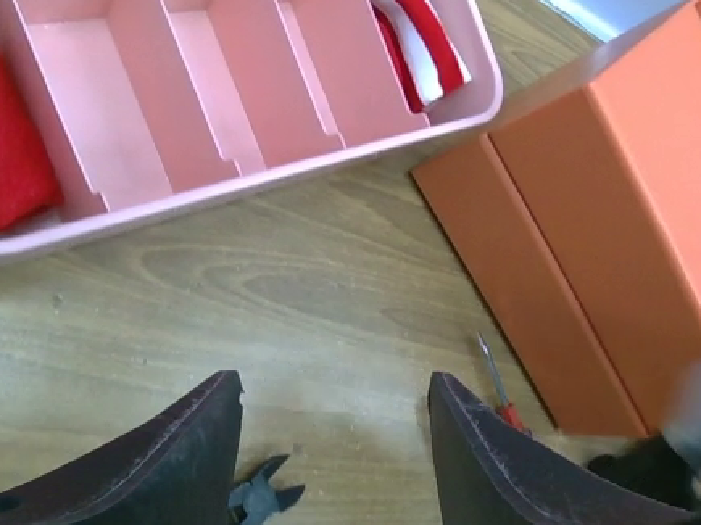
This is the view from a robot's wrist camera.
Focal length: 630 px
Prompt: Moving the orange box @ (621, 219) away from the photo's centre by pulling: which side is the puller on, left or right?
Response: right

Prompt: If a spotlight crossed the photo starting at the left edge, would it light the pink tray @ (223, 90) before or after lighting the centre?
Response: before

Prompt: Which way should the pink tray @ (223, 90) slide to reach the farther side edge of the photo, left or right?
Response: right

